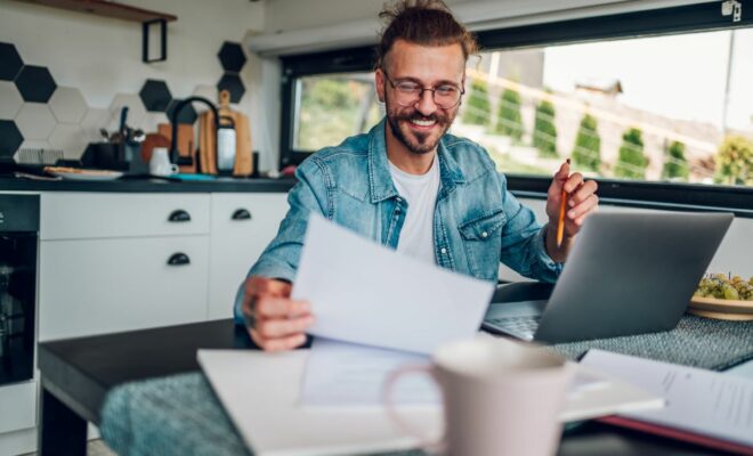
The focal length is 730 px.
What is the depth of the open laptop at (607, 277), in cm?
102.1
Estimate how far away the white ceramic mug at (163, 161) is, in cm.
298.2
